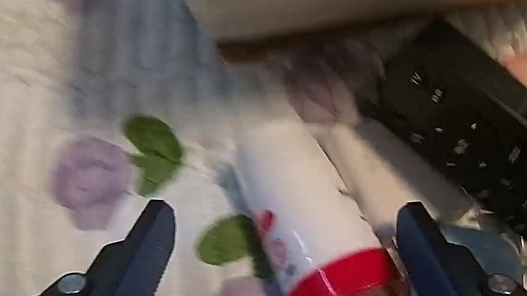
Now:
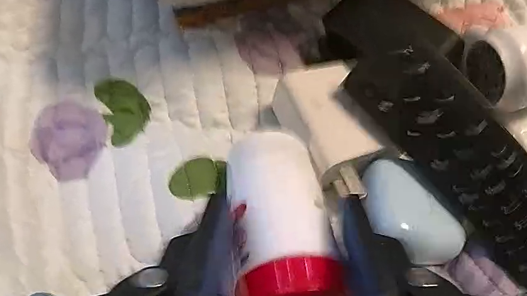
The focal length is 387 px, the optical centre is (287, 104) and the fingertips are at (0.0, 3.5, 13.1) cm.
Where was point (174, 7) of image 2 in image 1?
[214, 39]
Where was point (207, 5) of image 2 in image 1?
[252, 40]
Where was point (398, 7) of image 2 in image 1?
[468, 52]
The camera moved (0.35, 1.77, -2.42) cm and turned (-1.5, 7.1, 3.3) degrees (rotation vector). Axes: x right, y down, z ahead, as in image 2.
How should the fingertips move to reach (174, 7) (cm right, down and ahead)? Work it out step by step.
In image 1: (214, 39)
Lens distortion: too large to triangulate
Depth ≈ 17.3 cm
Right of the camera ≈ -5.3 cm
Down from the camera ≈ -4.6 cm
From the fingertips = (right, down, depth) - fingertips = (-5.3, -4.6, 17.3) - (0.0, 3.5, 13.1) = (-5.3, -8.1, 4.2) cm
Is that point where the fingertips would close? no
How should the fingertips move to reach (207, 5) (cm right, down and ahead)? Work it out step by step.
In image 1: (252, 40)
Lens distortion: too large to triangulate
Depth ≈ 18.0 cm
Right of the camera ≈ -3.9 cm
Down from the camera ≈ -4.8 cm
From the fingertips = (right, down, depth) - fingertips = (-3.9, -4.8, 18.0) - (0.0, 3.5, 13.1) = (-3.9, -8.3, 4.9) cm
Is that point where the fingertips would close? no
